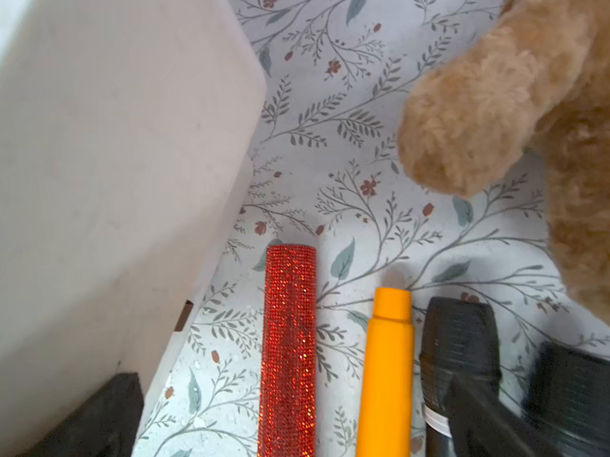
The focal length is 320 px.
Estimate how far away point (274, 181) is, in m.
0.286
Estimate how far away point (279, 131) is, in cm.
29.7
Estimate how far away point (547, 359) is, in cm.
18.2
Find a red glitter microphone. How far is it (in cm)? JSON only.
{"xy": [285, 455], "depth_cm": 20.5}
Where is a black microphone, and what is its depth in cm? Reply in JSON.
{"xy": [460, 348], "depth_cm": 18.5}
